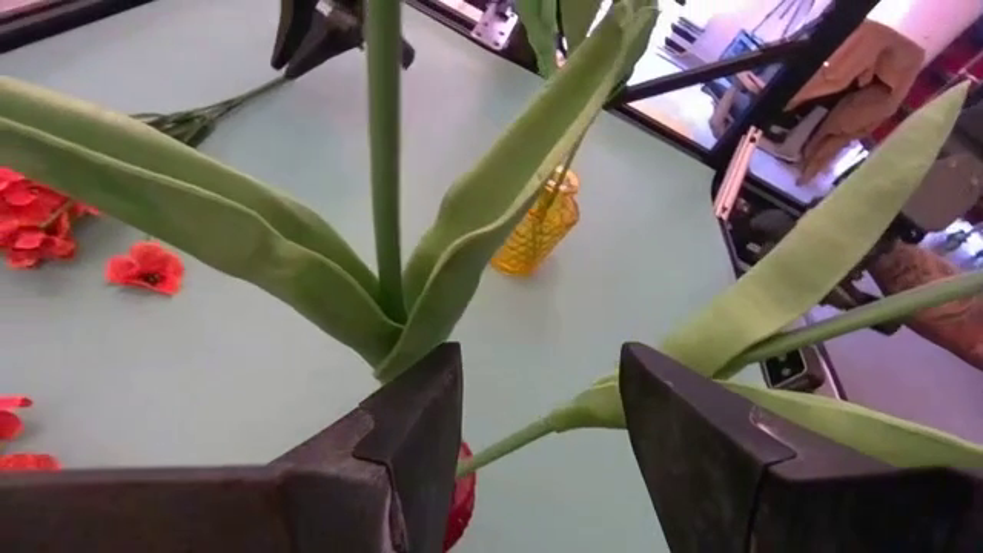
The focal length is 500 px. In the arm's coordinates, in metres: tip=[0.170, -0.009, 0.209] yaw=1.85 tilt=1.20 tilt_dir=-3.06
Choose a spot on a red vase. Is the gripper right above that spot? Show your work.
Red vase: pixel (466, 493)
Going straight down, the gripper lands: below the picture
Error right in the picture ≈ 0.022 m
Error up in the picture ≈ 0.011 m
Picture right, in the arm's axes = (cos(yaw), sin(yaw)) = (cos(1.85), sin(1.85)) = (-0.276, 0.961)
Picture up, in the arm's axes = (-sin(yaw), cos(yaw)) = (-0.961, -0.276)
Move = error right × picture right + error up × picture up = 0.022 × (-0.276, 0.961) + 0.011 × (-0.961, -0.276) = (-0.017, 0.018) m
Goal = tip + move = (0.170, -0.009) + (-0.017, 0.018) = (0.153, 0.009) m
Length of the move = √((-0.017)² + 0.018²) = 0.025 m
Lined up (within 0.02 m)? 0.025 ≥ 0.02, so no
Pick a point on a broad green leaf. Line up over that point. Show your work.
Broad green leaf: pixel (217, 229)
Going straight down, the gripper lands: below the picture
Error right in the picture ≈ -0.068 m
Error up in the picture ≈ -0.001 m
Picture right, in the arm's axes = (cos(yaw), sin(yaw)) = (cos(1.85), sin(1.85)) = (-0.276, 0.961)
Picture up, in the arm's axes = (-sin(yaw), cos(yaw)) = (-0.961, -0.276)
Move = error right × picture right + error up × picture up = -0.068 × (-0.276, 0.961) + (-0.001) × (-0.961, -0.276) = (0.020, -0.065) m
Goal = tip + move = (0.170, -0.009) + (0.020, -0.065) = (0.190, -0.074) m
Length of the move = √(0.020² + (-0.065)²) = 0.068 m
Lined up to begin with (within 0.02 m)? 0.068 ≥ 0.02, so no
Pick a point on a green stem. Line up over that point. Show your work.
Green stem: pixel (854, 323)
Going straight down, the gripper lands: below the picture
Error right in the picture ≈ 0.056 m
Error up in the picture ≈ 0.005 m
Picture right, in the arm's axes = (cos(yaw), sin(yaw)) = (cos(1.85), sin(1.85)) = (-0.276, 0.961)
Picture up, in the arm's axes = (-sin(yaw), cos(yaw)) = (-0.961, -0.276)
Move = error right × picture right + error up × picture up = 0.056 × (-0.276, 0.961) + 0.005 × (-0.961, -0.276) = (-0.020, 0.052) m
Goal = tip + move = (0.170, -0.009) + (-0.020, 0.052) = (0.150, 0.043) m
Length of the move = √((-0.020)² + 0.052²) = 0.056 m
Lined up to begin with (within 0.02 m)? 0.056 ≥ 0.02, so no
